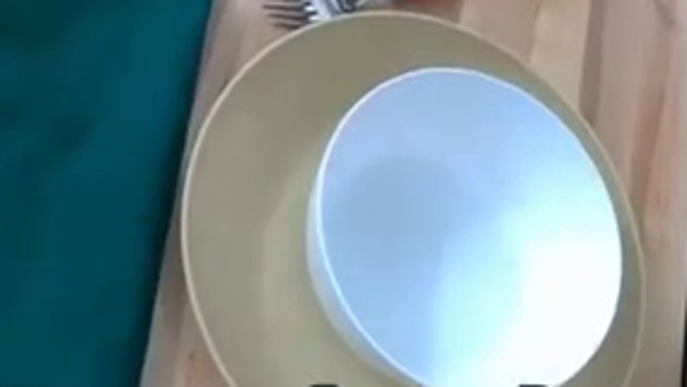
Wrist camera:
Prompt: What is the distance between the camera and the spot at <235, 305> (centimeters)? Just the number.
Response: 35.6

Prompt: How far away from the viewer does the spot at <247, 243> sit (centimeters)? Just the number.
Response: 37.3

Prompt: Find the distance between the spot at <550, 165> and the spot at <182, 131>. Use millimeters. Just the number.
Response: 185

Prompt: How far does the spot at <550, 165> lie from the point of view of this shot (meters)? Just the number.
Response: 0.405

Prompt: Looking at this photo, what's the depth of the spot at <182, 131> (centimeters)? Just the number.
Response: 38.9

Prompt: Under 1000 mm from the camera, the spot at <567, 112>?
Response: Yes.

